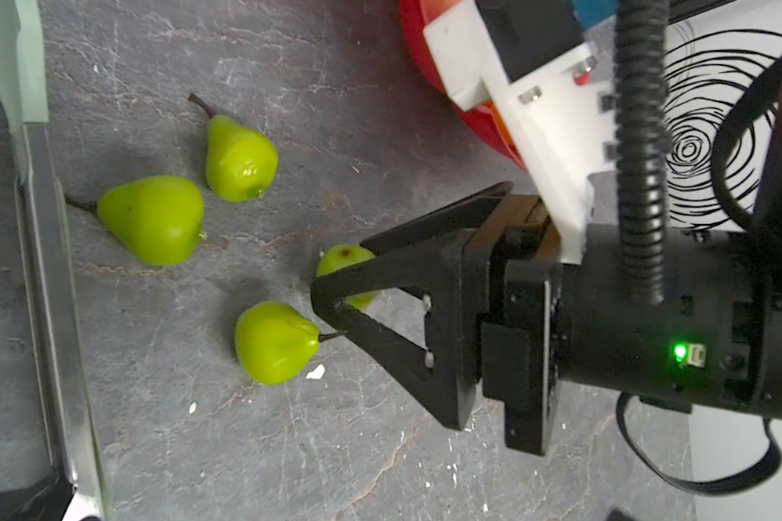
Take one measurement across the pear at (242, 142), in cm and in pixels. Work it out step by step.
Actual span ≈ 2.4 cm
Endpoints: (207, 150), (266, 137)
Span in pixels = √((266 − 207)² + (150 − 137)²) = 60 px
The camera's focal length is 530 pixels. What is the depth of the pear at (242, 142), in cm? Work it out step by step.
Depth = focal length × actual span / span in pixels = 530 × 2.4 / 60 = 21.2 cm
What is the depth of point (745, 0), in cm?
76.6
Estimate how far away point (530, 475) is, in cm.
38.2
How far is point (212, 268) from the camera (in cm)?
22.0
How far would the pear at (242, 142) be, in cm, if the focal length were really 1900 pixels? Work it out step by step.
Depth = focal length × actual span / span in pixels = 1900 × 2.4 / 60 = 76.0 cm
